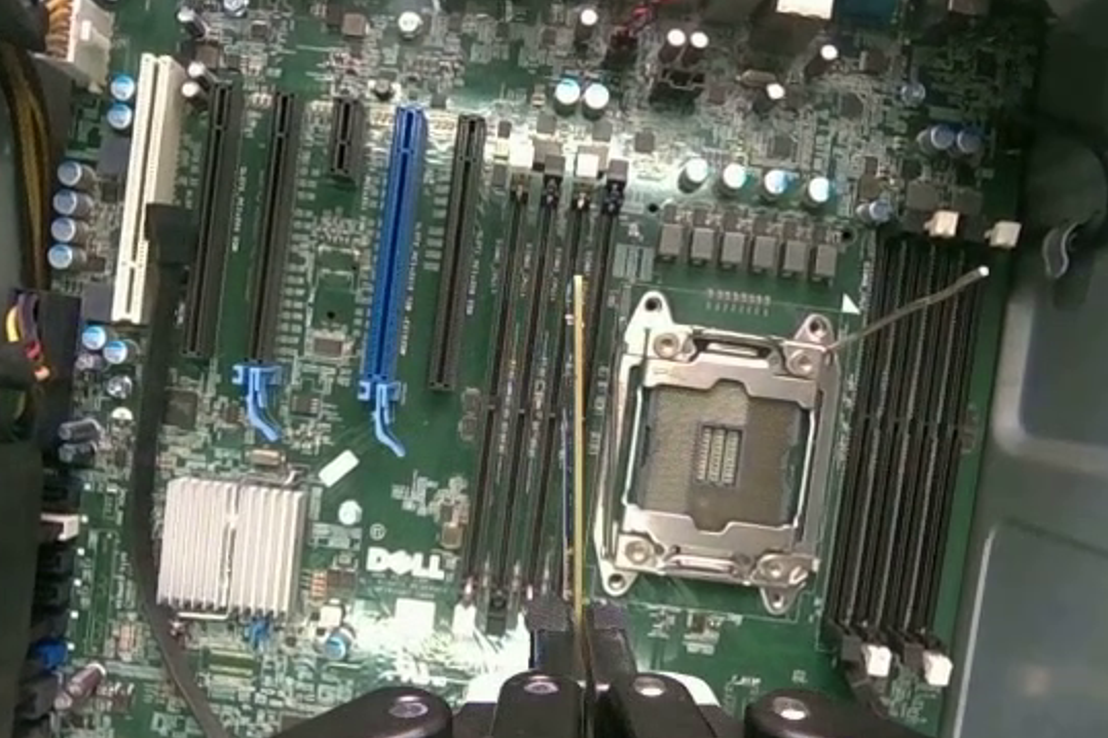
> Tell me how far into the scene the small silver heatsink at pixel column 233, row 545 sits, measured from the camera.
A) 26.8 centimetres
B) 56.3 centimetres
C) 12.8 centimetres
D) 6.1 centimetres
A
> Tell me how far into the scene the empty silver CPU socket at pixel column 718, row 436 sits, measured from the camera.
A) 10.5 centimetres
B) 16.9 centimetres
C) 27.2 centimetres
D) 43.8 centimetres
C
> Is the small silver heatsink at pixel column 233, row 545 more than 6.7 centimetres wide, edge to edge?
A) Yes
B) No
B
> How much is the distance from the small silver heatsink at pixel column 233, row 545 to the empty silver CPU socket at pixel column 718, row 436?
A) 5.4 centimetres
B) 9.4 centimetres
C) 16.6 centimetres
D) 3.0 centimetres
C
